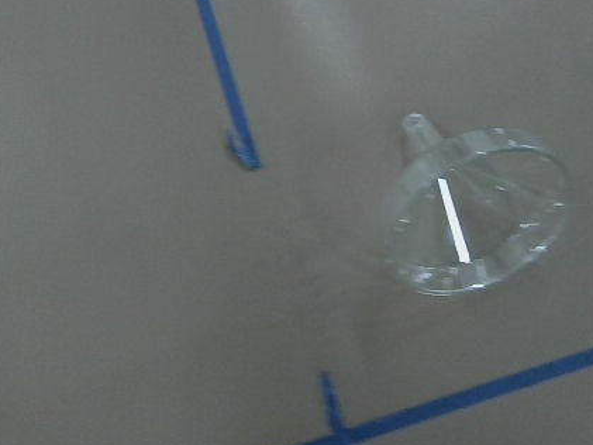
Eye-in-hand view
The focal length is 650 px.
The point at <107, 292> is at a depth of 0.439 m.
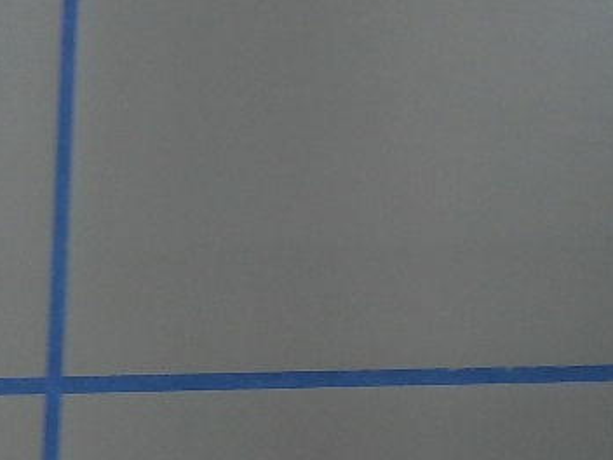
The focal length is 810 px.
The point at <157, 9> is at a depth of 0.512 m.
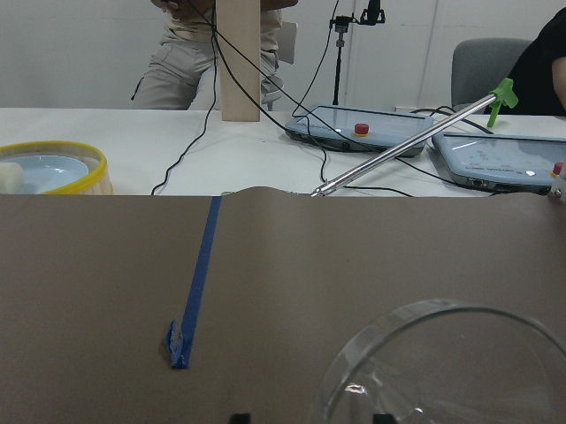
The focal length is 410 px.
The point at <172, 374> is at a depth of 0.243 m.
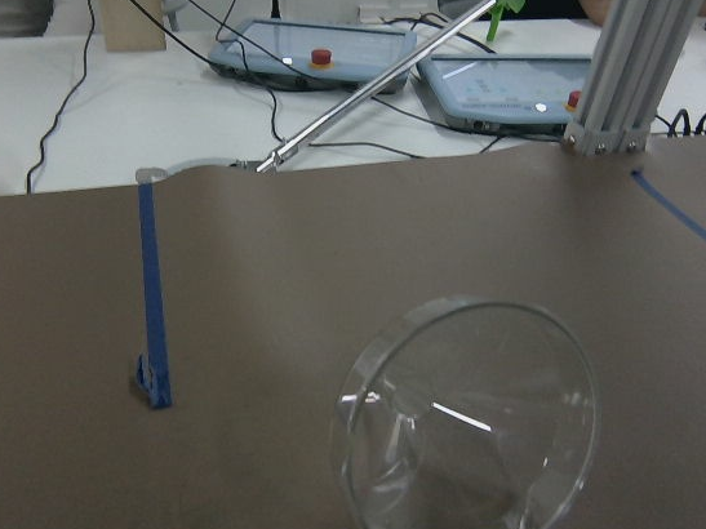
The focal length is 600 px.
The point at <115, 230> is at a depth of 0.406 m.
